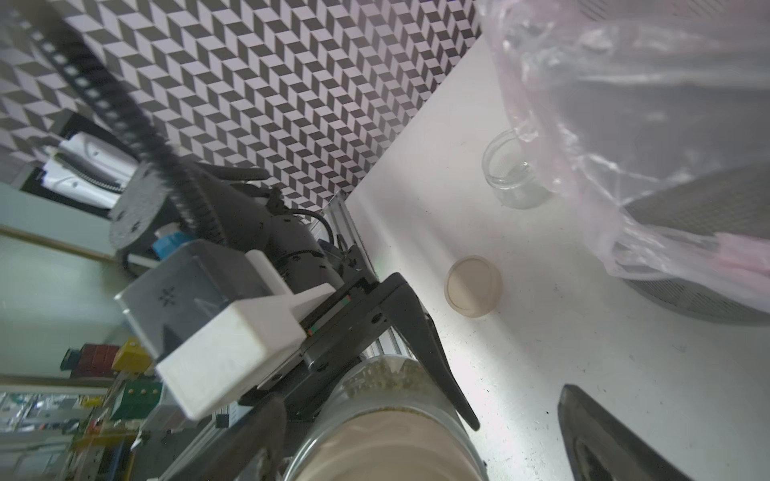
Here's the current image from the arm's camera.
Query: What's the actual width across the lid located at (474, 281)? Round it. Reply in plain English.
Result: Somewhere near 8 cm.
